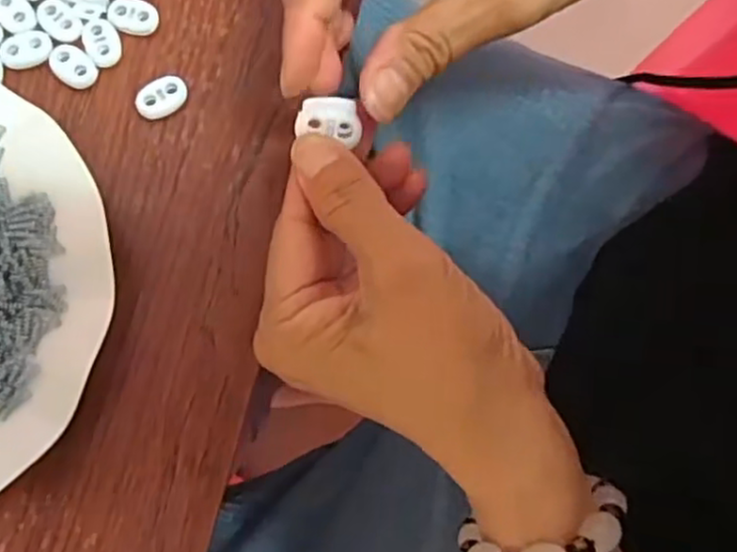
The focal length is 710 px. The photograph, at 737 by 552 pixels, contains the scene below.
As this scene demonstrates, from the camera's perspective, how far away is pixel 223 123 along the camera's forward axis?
0.297 m

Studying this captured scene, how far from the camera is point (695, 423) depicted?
40.1cm

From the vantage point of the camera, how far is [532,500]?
0.727ft

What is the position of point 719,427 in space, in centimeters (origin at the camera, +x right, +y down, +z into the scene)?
(17.6, 7.8, 39.8)

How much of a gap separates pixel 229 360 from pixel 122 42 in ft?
0.487

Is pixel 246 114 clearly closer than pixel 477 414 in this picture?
No

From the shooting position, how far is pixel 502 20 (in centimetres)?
23.6

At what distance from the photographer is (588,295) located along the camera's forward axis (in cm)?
42.9

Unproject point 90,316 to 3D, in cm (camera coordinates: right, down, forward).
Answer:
(-10.4, 1.5, 25.3)

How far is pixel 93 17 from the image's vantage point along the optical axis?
0.964 ft

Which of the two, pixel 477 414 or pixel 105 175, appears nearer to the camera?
pixel 477 414

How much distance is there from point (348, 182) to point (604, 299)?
250mm

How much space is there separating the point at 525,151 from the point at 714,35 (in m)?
0.117

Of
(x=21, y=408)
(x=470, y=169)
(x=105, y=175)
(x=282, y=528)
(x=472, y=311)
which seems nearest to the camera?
(x=472, y=311)

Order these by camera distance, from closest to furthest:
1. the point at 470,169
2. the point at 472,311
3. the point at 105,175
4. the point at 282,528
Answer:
the point at 472,311, the point at 105,175, the point at 282,528, the point at 470,169

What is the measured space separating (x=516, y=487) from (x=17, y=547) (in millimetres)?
180

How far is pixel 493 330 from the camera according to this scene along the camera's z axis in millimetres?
217

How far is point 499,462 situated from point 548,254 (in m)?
0.228

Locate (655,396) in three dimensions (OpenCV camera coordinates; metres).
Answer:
(0.150, 0.065, 0.410)

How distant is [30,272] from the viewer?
254mm

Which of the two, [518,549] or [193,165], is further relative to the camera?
[193,165]

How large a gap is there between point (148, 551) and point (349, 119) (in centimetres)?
17.6

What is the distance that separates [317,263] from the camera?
236 mm
